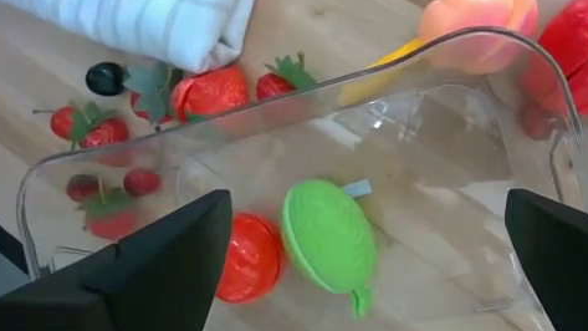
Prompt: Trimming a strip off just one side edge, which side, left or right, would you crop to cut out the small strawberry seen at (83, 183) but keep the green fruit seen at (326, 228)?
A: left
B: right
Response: A

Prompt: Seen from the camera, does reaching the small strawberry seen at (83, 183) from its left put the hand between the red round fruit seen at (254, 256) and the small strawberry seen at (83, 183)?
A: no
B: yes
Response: A

